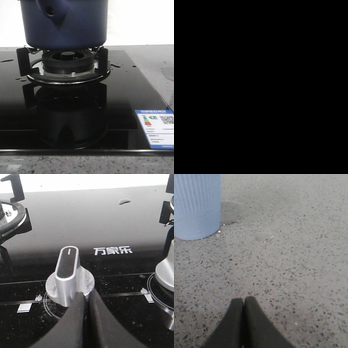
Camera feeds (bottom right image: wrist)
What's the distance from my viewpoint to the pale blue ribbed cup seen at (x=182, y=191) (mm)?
183 mm or so.
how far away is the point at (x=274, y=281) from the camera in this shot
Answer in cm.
17.7 cm, roughly.
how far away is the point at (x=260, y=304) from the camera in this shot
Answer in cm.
About 15.9 cm.
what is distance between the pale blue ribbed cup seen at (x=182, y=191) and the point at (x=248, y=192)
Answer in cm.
About 15.2 cm.
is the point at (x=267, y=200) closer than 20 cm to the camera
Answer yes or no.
No.
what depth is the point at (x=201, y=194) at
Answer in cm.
I'd say 19.2 cm.
